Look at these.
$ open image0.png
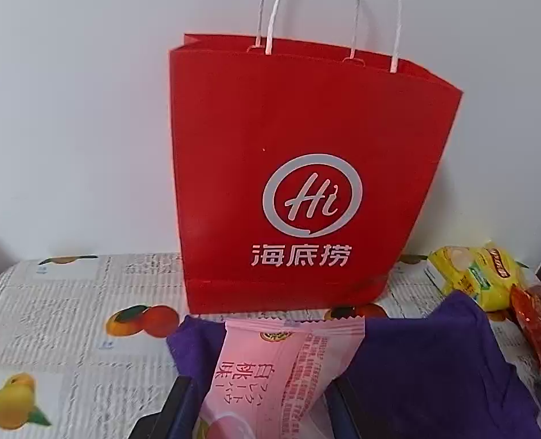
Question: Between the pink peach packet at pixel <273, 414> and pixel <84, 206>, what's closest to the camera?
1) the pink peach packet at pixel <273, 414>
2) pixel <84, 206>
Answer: 1) the pink peach packet at pixel <273, 414>

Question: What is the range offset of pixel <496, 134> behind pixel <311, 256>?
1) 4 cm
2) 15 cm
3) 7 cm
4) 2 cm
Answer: 3) 7 cm

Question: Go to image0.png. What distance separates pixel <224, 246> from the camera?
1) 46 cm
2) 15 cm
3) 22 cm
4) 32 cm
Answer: 4) 32 cm

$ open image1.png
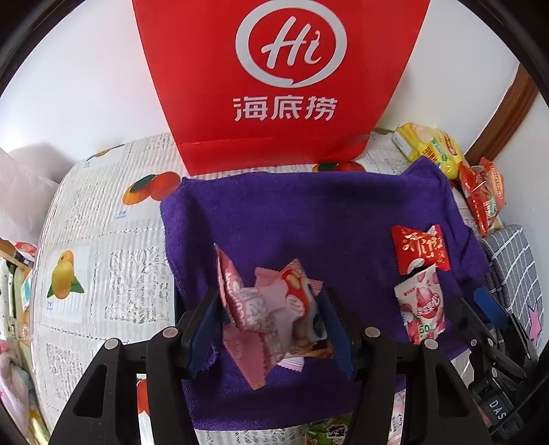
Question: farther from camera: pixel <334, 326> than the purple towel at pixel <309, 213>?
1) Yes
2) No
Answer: 2) No

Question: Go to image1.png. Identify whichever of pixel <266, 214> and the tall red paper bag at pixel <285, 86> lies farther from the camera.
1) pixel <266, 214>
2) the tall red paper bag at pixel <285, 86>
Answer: 1) pixel <266, 214>

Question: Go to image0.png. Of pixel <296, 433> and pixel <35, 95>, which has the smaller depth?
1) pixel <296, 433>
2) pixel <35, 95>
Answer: 1) pixel <296, 433>

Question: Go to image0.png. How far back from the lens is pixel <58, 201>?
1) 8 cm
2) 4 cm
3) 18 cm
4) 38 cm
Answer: 4) 38 cm

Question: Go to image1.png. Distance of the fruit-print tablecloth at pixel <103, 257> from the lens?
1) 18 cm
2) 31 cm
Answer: 1) 18 cm

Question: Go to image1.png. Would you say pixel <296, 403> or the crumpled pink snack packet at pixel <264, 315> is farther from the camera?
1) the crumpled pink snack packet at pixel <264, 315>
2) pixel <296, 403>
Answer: 2) pixel <296, 403>

